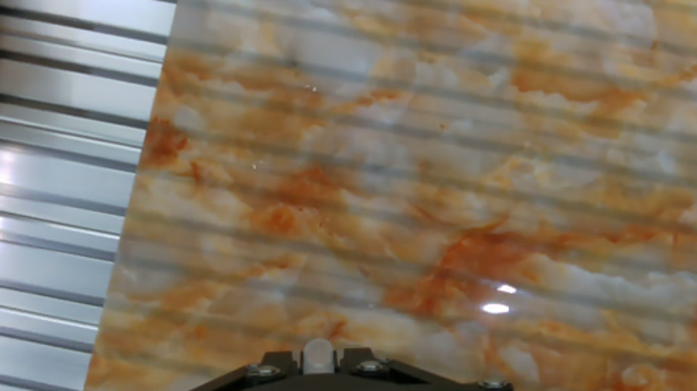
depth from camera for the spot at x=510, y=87 21.6 in.
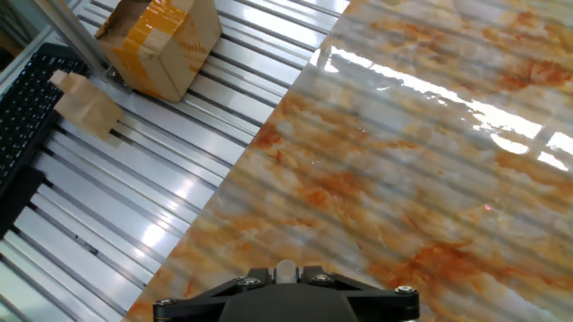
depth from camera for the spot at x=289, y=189 22.5 in.
